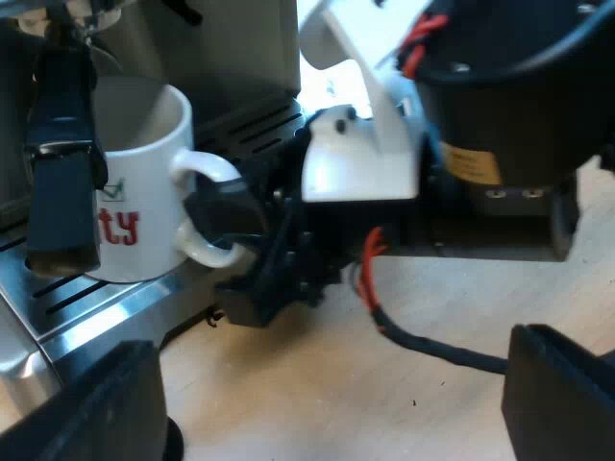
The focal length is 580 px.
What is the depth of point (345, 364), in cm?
38.7
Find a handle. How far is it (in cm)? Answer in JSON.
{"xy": [186, 162], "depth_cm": 30.4}
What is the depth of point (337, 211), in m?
0.243
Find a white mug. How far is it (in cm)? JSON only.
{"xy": [141, 114], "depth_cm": 33.9}
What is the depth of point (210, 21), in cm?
41.5
